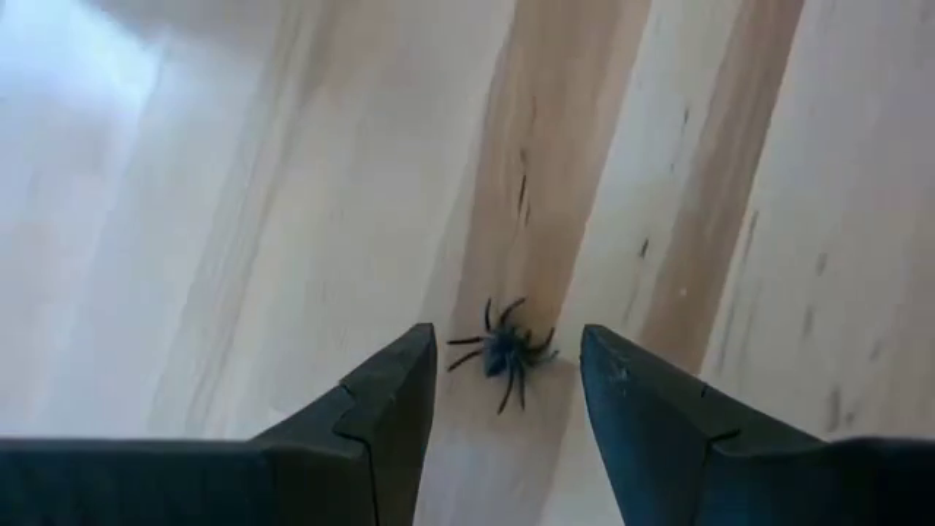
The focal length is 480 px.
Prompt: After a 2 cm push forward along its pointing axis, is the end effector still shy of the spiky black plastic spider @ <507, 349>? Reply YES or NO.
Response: YES.

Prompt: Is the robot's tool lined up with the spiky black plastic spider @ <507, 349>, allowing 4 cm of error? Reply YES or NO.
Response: YES.

